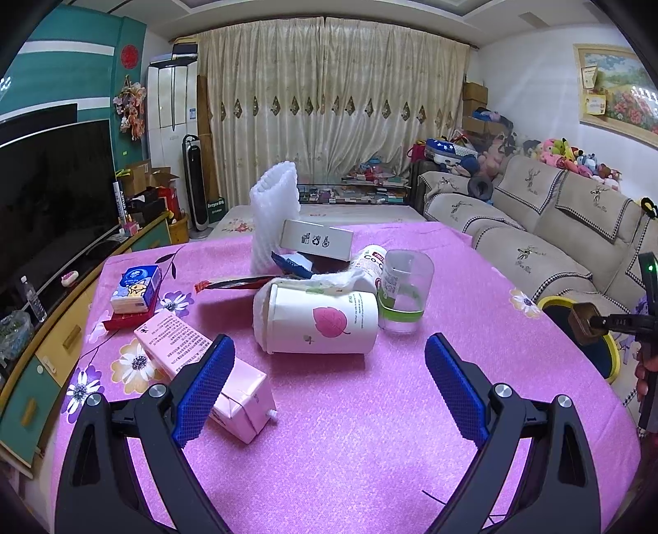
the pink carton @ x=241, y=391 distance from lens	131 millimetres
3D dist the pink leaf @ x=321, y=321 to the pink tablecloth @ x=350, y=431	85 millimetres
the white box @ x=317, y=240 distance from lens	249 millimetres
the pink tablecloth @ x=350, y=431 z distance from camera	152 millimetres
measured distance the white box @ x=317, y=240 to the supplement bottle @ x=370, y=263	63 millimetres
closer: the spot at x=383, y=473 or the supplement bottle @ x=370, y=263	The spot at x=383, y=473
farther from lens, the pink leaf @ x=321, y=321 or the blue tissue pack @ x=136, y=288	The blue tissue pack
